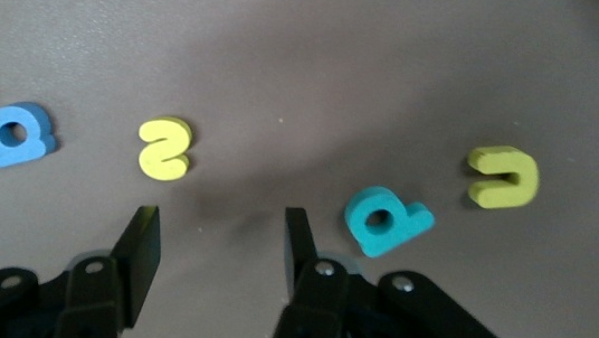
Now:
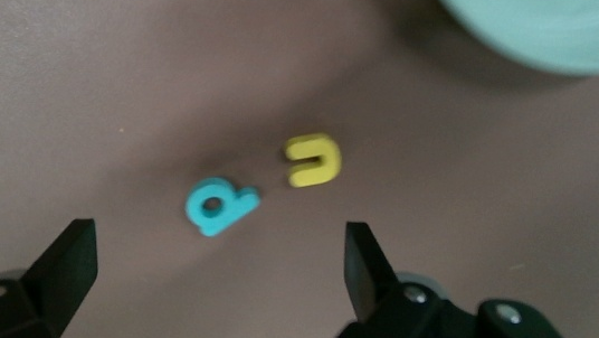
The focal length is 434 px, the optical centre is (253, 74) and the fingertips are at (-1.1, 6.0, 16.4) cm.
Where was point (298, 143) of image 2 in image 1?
[486, 155]
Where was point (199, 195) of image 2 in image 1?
[363, 207]
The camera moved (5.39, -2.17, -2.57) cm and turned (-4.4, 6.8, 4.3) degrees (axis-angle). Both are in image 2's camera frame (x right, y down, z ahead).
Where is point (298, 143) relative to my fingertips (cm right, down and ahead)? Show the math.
Same point in image 1: (486, 155)
Lens distortion: small
Without the rotation = (486, 155) rotated by (4.4, -6.8, -4.3) degrees = (425, 103)
Shift in x = 425 − 298 = 127 px
Pixels from centre = 425 − 253 = 172 px
Depth = (focal length × move right − pixels from centre × move ahead) / shift = (434 × 5.39 − 172 × (-2.57)) / 127 = (2339.26 − (-442.04)) / 127 = 2781.3 / 127 = 21.9 cm
Right of the camera = (x − centre x) × depth / focal length = (298 − 253) × 21.9 / 434 = 2.3 cm
Down from the camera = (y − centre y) × depth / focal length = (143 − 74) × 21.9 / 434 = 3.5 cm
From the fingertips = (right, down, depth) − fingertips = (2.3, 3.5, 21.9) − (-1.1, 6.0, 16.4) = (3.4, -2.5, 5.5) cm
Between the fingers? no
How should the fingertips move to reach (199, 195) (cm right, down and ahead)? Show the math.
Same point in image 1: (363, 207)
Lens distortion: small
Without the rotation = (363, 207) rotated by (4.4, -6.8, -4.3) degrees = (316, 162)
Shift in x = 316 − 199 = 117 px
Pixels from centre = 316 − 253 = 63 px
Depth = (focal length × move right − pixels from centre × move ahead) / shift = (434 × 5.39 − 63 × (-2.57)) / 117 = (2339.26 − (-161.91)) / 117 = 2501.17 / 117 = 21.4 cm
Right of the camera = (x − centre x) × depth / focal length = (199 − 253) × 21.4 / 434 = -2.7 cm
Down from the camera = (y − centre y) × depth / focal length = (195 − 74) × 21.4 / 434 = 6.0 cm
From the fingertips = (right, down, depth) − fingertips = (-2.7, 6.0, 21.4) − (-1.1, 6.0, 16.4) = (-1.6, 0.0, 5.0) cm
Between the fingers? no
